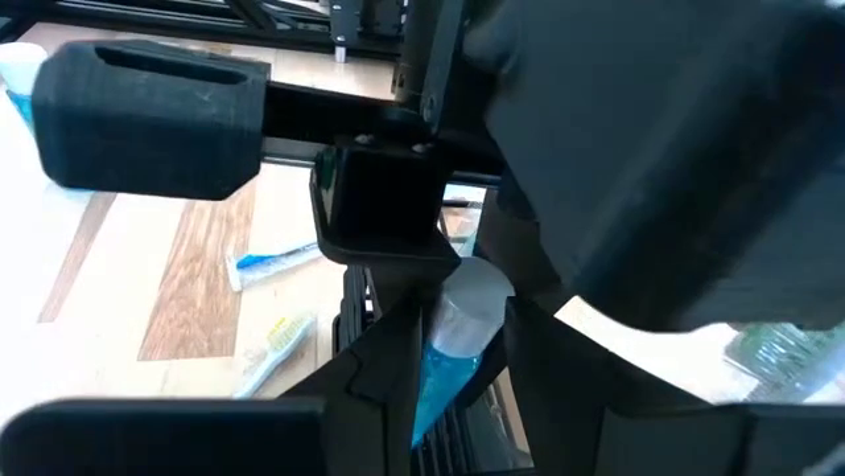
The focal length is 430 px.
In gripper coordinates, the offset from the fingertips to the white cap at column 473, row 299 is 3 millimeters right, 1 millimeter up and 5 millimeters forward.
